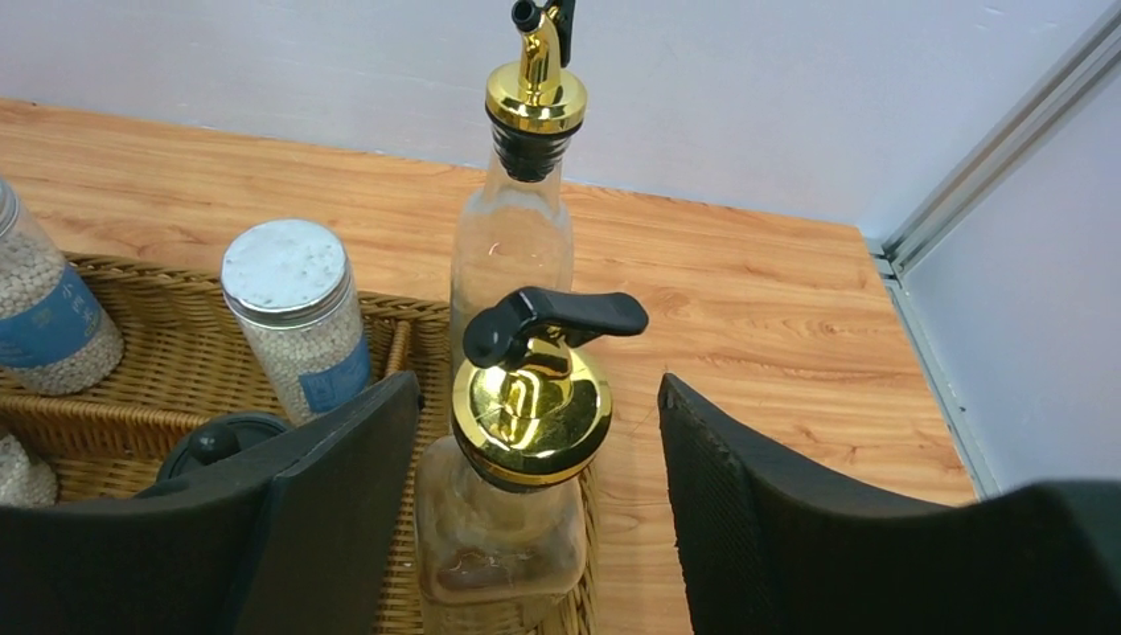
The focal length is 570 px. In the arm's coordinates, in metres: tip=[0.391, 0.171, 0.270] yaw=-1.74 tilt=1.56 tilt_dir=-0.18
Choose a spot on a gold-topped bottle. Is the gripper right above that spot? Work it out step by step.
Gold-topped bottle: pixel (526, 529)
Going straight down, the gripper lands at: (474, 608)
Offset right in the picture ~ 0.004 m
Offset up in the picture ~ -0.023 m, after correcting for the viewing angle (in raw pixels, the point is above the landing spot)
Picture right, in the arm's axes = (cos(yaw), sin(yaw)) = (cos(-1.74), sin(-1.74)) = (-0.168, -0.986)
Picture up, in the arm's axes = (-sin(yaw), cos(yaw)) = (0.986, -0.168)
Move = offset right * picture right + offset up * picture up = 0.004 * (-0.168, -0.986) + (-0.023) * (0.986, -0.168) = (-0.023, 0.000) m
Goal = tip + move = (0.391, 0.171) + (-0.023, 0.000) = (0.368, 0.171) m
Length of the move = sqrt((-0.023)**2 + 0.000**2) = 0.023 m
Lined up (within 0.02 m)? 0.023 >= 0.02, so no
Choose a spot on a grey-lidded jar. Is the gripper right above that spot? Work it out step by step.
Grey-lidded jar: pixel (290, 287)
Going straight down, the gripper lands at: (474, 608)
Offset right in the picture ~ -0.104 m
Offset up in the picture ~ 0.097 m
Picture right, in the arm's axes = (cos(yaw), sin(yaw)) = (cos(-1.74), sin(-1.74)) = (-0.168, -0.986)
Picture up, in the arm's axes = (-sin(yaw), cos(yaw)) = (0.986, -0.168)
Move = offset right * picture right + offset up * picture up = -0.104 * (-0.168, -0.986) + 0.097 * (0.986, -0.168) = (0.113, 0.086) m
Goal = tip + move = (0.391, 0.171) + (0.113, 0.086) = (0.504, 0.257) m
Length of the move = sqrt(0.113**2 + 0.086**2) = 0.142 m
Lined up (within 0.02 m)? 0.142 >= 0.02, so no
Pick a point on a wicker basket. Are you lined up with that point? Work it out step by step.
Wicker basket: pixel (103, 433)
Going straight down, the gripper lands at: (474, 608)
Offset right in the picture ~ -0.221 m
Offset up in the picture ~ 0.074 m
Picture right, in the arm's axes = (cos(yaw), sin(yaw)) = (cos(-1.74), sin(-1.74)) = (-0.168, -0.986)
Picture up, in the arm's axes = (-sin(yaw), cos(yaw)) = (0.986, -0.168)
Move = offset right * picture right + offset up * picture up = -0.221 * (-0.168, -0.986) + 0.074 * (0.986, -0.168) = (0.110, 0.205) m
Goal = tip + move = (0.391, 0.171) + (0.110, 0.205) = (0.501, 0.376) m
Length of the move = sqrt(0.110**2 + 0.205**2) = 0.233 m
Lined up (within 0.02 m)? 0.233 >= 0.02, so no
